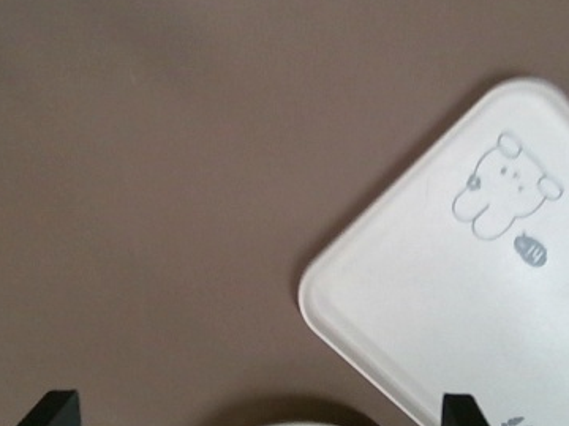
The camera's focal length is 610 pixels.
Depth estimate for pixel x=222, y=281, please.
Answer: 16.6 in.
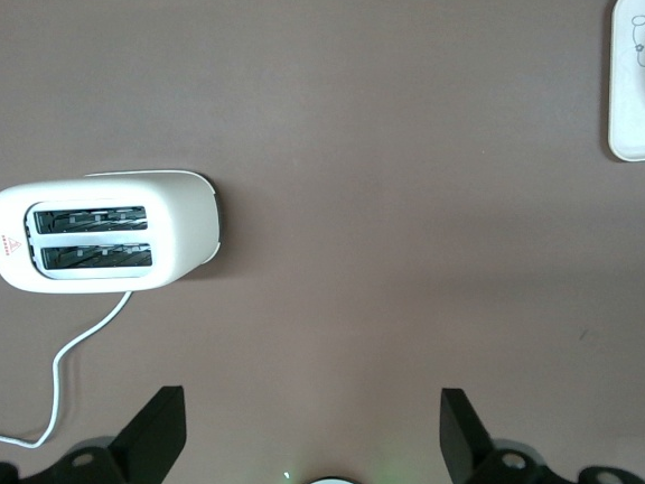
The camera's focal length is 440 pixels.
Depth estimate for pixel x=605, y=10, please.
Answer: 21.5 in.
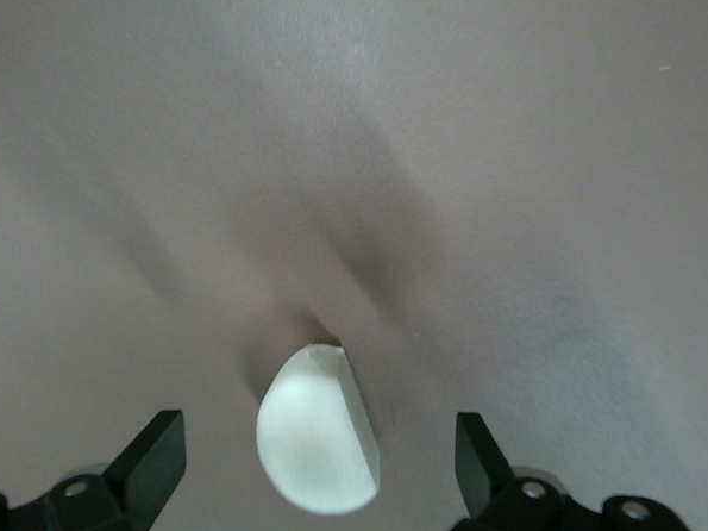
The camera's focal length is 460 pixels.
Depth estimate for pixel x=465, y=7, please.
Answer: 6.7 in.
